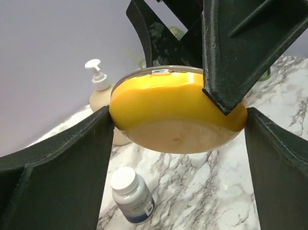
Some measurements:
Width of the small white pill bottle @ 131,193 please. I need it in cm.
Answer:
Approximately 4.9 centimetres.
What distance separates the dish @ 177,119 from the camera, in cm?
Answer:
Approximately 11.6 centimetres.
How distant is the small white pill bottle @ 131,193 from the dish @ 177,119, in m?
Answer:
Approximately 0.307 metres.
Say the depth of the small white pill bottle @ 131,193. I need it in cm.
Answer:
Approximately 37.4 centimetres.
